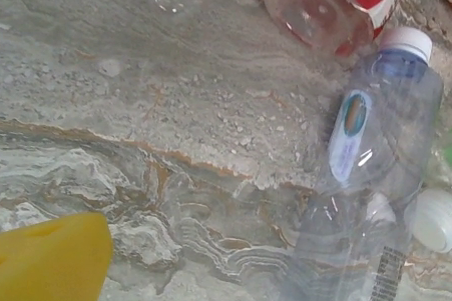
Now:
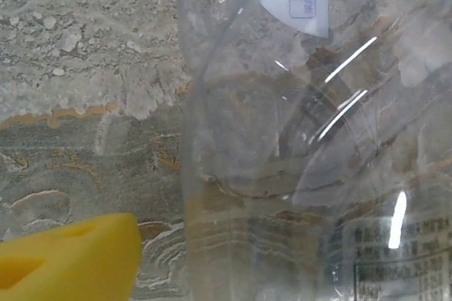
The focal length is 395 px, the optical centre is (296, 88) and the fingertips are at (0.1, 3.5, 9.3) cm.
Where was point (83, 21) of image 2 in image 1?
[254, 135]
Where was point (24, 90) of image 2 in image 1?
[214, 152]
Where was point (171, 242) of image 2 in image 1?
[248, 254]
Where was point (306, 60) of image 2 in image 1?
[334, 193]
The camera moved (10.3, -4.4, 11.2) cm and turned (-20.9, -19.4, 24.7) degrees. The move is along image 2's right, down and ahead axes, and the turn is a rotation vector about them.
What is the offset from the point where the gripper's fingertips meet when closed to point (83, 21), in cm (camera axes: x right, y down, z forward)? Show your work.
In image 1: (254, 135)
Lens distortion: small
With the camera's turn undone = (254, 135) rotated by (20.9, 19.4, -24.7) degrees = (380, -25)
Parallax in x = 380 − 83 = 297 px
Pixels from centre = 380 − 296 = 84 px
Depth = (focal length × move right − pixels from centre × move ahead) ÷ parallax = (395 × 10.3 − 84 × 11.2) ÷ 297 = (4068.5 − 940.8) ÷ 297 = 3127.7 ÷ 297 = 10.5 cm
Right of the camera = (x − centre x) × depth ÷ focal length = (83 − 296) × 10.5 ÷ 395 = -5.7 cm
Down from the camera = (y − centre y) × depth ÷ focal length = (21 − 88) × 10.5 ÷ 395 = -1.8 cm
From the fingertips = (right, down, depth) − fingertips = (-5.7, -1.8, 10.5) − (0.1, 3.5, 9.3) = (-5.8, -5.3, 1.2) cm
Between the fingers? no
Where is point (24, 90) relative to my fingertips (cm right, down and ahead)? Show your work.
In image 1: (214, 152)
Lens distortion: small
With the camera's turn undone = (214, 152) rotated by (20.9, 19.4, -24.7) degrees = (349, 9)
Parallax in x = 349 − 24 = 325 px
Pixels from centre = 349 − 296 = 53 px
Depth = (focal length × move right − pixels from centre × move ahead) ÷ parallax = (395 × 10.3 − 53 × 11.2) ÷ 325 = (4068.5 − 593.6) ÷ 325 = 3474.9 ÷ 325 = 10.7 cm
Right of the camera = (x − centre x) × depth ÷ focal length = (24 − 296) × 10.7 ÷ 395 = -7.4 cm
Down from the camera = (y − centre y) × depth ÷ focal length = (90 − 88) × 10.7 ÷ 395 = 0.1 cm
From the fingertips = (right, down, depth) − fingertips = (-7.4, 0.1, 10.7) − (0.1, 3.5, 9.3) = (-7.5, -3.4, 1.4) cm
Between the fingers? no
